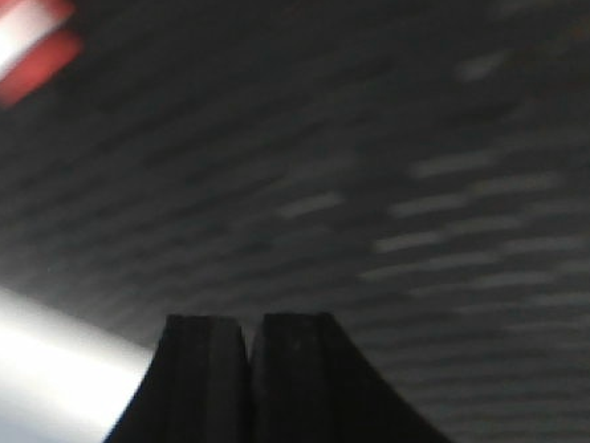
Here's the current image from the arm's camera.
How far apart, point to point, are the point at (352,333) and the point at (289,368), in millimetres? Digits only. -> 158
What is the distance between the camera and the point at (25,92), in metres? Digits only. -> 0.21
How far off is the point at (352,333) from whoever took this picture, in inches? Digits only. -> 10
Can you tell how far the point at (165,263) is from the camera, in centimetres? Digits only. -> 25
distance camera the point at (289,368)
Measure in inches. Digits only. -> 4
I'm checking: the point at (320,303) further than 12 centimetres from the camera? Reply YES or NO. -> YES.
